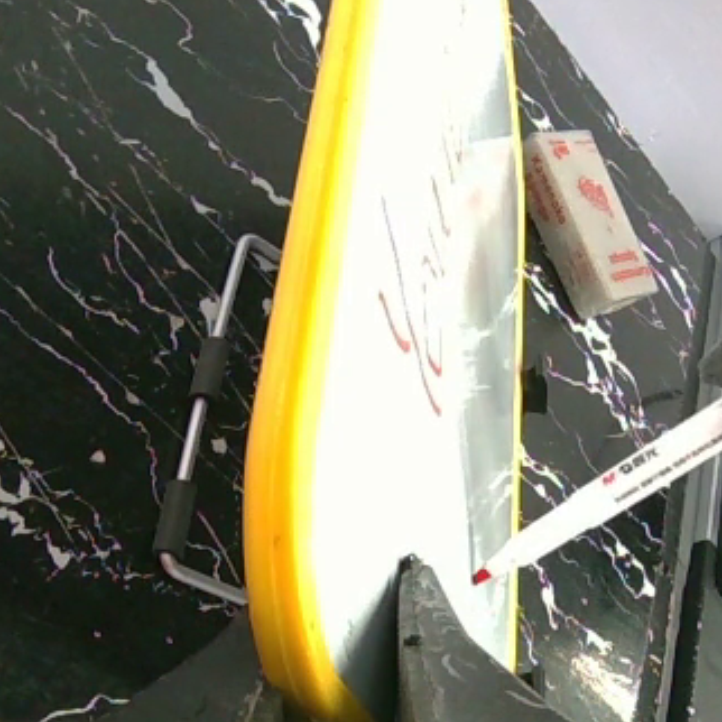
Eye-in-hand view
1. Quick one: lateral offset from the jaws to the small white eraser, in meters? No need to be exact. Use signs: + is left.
-0.14
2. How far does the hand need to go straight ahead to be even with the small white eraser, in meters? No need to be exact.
0.38
